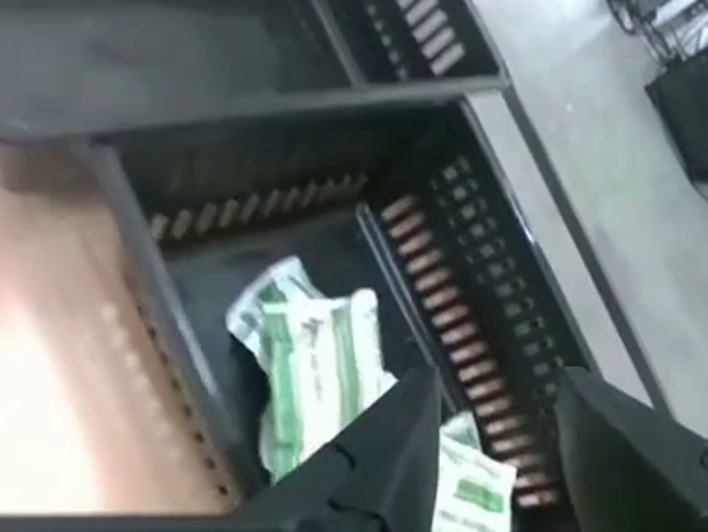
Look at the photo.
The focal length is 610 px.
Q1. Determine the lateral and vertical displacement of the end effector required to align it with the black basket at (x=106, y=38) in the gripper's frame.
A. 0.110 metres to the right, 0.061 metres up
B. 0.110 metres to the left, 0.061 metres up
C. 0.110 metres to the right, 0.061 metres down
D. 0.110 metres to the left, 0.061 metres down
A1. B.

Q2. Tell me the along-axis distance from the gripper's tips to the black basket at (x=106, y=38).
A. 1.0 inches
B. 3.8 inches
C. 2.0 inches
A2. B.

